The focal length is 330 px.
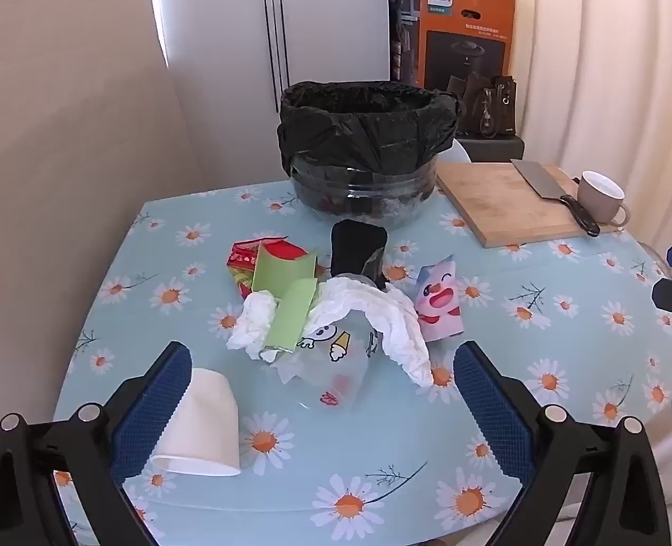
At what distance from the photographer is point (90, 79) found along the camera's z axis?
15.50 inches

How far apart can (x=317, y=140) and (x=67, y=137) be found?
41.4cm

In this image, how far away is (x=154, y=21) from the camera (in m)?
0.641

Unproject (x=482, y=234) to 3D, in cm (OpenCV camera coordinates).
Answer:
(22.1, -5.5, 45.6)

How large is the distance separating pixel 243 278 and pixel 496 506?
37.3 cm

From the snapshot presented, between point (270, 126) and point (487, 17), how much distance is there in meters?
1.089

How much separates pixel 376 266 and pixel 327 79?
4.061 feet

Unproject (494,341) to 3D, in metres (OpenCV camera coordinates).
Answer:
(0.182, 0.080, 0.339)

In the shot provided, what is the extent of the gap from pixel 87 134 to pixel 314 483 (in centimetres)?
62.5

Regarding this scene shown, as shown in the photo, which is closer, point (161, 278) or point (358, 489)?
point (358, 489)

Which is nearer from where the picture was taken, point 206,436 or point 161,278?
point 206,436

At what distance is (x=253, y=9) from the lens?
0.990m

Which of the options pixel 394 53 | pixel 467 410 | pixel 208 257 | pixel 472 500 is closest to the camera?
pixel 472 500

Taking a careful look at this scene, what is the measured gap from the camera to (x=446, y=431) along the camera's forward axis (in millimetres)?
271

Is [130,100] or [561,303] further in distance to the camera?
[130,100]

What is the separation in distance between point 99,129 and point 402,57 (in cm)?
123.5

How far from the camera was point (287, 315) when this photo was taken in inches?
11.39

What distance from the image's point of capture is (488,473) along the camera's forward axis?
0.234 meters

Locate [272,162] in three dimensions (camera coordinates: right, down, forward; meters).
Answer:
(-0.307, -0.542, 1.510)

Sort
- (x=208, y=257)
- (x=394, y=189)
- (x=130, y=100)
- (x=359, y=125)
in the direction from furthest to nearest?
(x=130, y=100), (x=208, y=257), (x=394, y=189), (x=359, y=125)

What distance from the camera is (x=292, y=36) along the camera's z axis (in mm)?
1106

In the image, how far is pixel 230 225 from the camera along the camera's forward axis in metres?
0.514

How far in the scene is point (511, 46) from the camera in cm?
96.0
